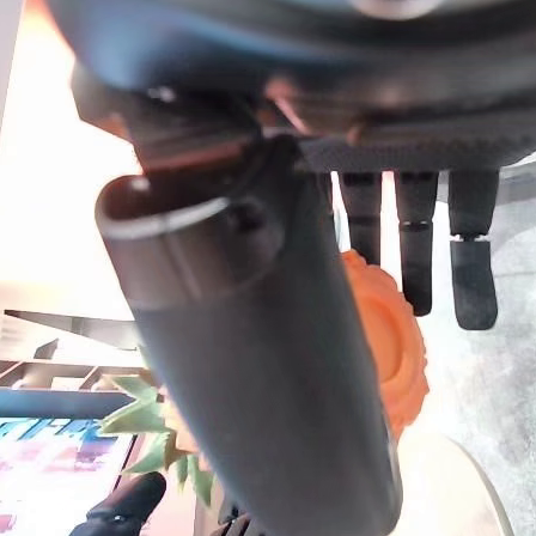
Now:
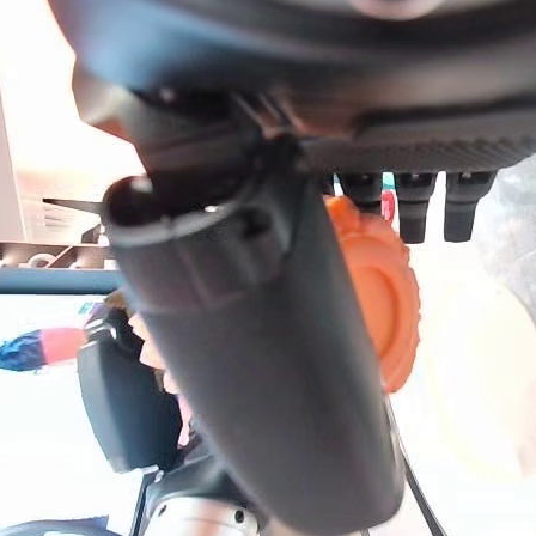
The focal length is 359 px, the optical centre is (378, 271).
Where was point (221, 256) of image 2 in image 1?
on the gripper
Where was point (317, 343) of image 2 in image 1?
on the gripper
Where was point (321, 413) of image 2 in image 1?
on the gripper
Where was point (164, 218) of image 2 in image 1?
on the gripper
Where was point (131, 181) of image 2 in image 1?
on the gripper
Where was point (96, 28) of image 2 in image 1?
on the gripper
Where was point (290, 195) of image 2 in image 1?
on the gripper
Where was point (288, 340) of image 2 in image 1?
on the gripper
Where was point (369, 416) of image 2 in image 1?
on the gripper
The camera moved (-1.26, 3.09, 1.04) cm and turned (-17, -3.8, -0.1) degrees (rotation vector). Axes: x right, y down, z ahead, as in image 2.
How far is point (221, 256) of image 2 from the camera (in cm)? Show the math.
Same point in image 1: it moves with the camera, so can't triangulate
Depth by eye ≈ 4.7 cm
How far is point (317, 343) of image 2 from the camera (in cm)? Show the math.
Same point in image 1: it moves with the camera, so can't triangulate
Depth by eye ≈ 5.8 cm
